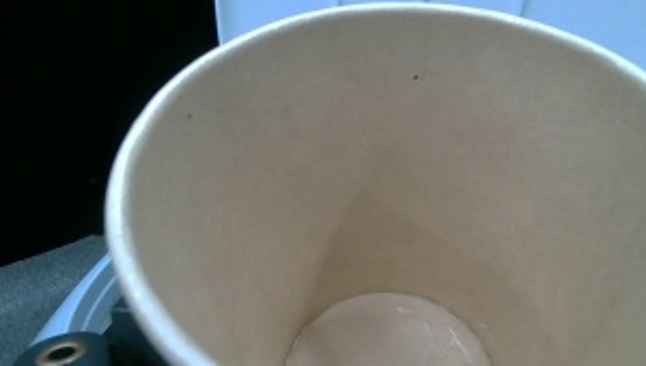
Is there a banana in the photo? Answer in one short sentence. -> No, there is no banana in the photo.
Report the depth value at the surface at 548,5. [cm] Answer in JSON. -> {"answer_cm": 15.9}
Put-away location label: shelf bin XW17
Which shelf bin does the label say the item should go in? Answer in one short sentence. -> The item should go in shelf bin XW17.
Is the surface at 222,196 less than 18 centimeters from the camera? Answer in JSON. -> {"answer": true}
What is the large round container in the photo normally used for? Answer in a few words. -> Holding drinks or food
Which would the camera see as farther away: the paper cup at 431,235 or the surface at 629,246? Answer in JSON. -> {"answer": "paper cup at 431,235"}
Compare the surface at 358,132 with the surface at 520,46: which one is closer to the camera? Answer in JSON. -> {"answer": "surface at 520,46"}
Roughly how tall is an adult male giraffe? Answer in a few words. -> About 5 to 5.5 metres
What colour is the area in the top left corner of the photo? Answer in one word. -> Black
